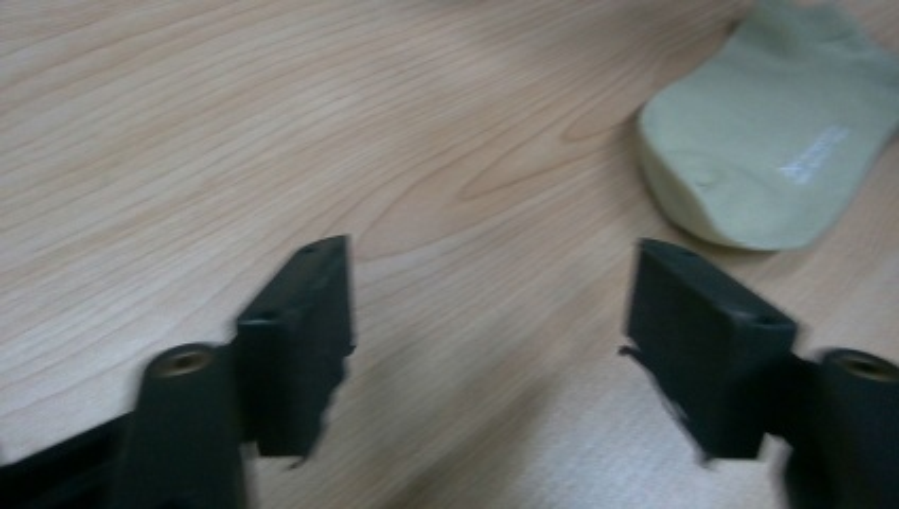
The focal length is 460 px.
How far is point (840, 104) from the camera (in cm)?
20.1
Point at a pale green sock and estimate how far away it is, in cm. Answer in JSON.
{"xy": [766, 132], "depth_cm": 18.4}
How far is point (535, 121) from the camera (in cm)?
17.1
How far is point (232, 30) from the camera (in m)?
0.173
